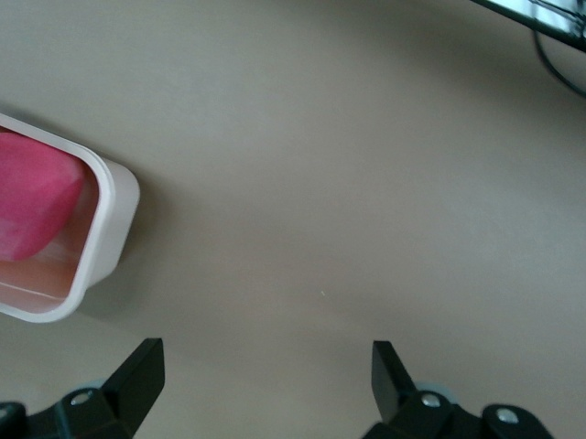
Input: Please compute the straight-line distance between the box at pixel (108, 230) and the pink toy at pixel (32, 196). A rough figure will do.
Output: Somewhere around 12 centimeters.
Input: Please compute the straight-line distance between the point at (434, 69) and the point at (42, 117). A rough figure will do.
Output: Somewhere around 62 centimeters.
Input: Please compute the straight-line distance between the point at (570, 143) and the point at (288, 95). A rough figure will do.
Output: Somewhere around 44 centimeters.
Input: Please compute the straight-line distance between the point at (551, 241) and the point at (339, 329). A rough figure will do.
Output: Somewhere around 37 centimeters.
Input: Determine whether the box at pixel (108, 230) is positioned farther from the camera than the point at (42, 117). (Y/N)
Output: N
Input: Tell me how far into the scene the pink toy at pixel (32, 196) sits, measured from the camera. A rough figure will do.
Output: Estimated at 48 centimeters.
